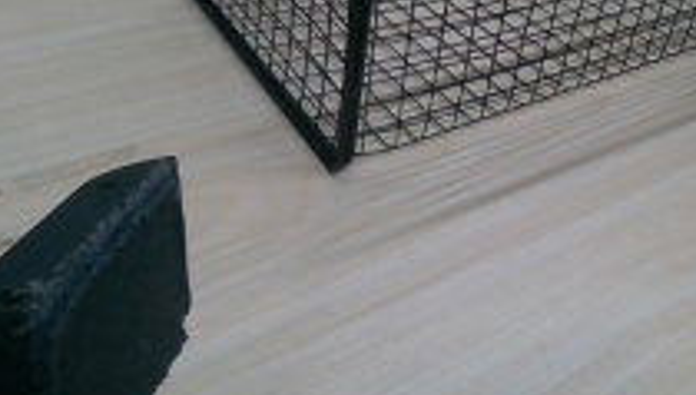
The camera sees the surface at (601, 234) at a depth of 24.2 cm.
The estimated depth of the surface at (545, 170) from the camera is 26.5 cm.
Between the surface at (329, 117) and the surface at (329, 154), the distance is 2.0 cm.
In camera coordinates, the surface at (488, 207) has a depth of 24.9 cm.
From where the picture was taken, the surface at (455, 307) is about 21.7 cm away.
